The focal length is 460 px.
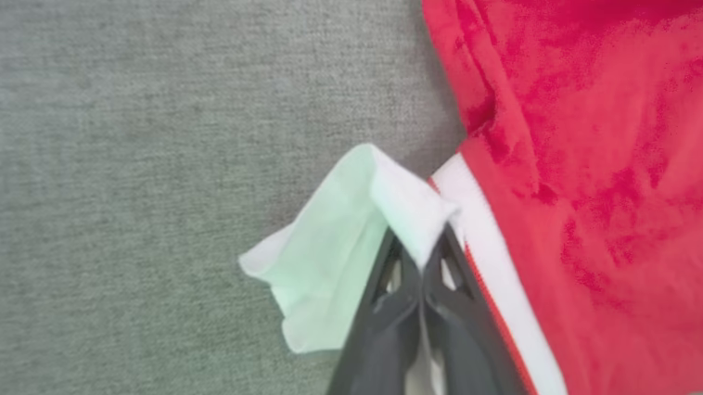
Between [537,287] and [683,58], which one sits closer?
[537,287]

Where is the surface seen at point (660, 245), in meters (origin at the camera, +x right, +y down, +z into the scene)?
(0.101, 0.016, 0.137)

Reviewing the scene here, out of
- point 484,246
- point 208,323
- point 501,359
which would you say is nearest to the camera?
point 501,359

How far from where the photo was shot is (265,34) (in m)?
0.126

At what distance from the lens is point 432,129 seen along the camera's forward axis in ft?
0.437

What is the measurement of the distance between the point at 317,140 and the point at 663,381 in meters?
0.137

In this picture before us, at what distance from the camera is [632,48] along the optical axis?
0.444 feet

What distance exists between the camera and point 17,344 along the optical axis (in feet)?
0.428

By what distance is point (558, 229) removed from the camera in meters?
0.126

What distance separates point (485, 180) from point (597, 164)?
48mm

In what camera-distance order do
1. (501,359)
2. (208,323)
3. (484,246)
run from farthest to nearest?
(208,323)
(484,246)
(501,359)

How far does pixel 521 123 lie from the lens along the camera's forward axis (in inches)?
4.86

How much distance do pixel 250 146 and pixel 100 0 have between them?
0.172 ft

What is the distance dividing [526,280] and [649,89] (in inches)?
3.25

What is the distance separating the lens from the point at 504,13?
0.418 feet

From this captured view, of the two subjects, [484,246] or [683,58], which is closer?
[484,246]

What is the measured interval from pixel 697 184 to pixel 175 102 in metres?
0.166

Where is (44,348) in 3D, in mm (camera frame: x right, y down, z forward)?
(-79, 39, 131)

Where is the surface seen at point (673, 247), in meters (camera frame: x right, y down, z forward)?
(0.106, 0.017, 0.137)

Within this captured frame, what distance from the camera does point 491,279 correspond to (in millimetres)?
113

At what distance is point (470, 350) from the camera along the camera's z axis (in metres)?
0.067
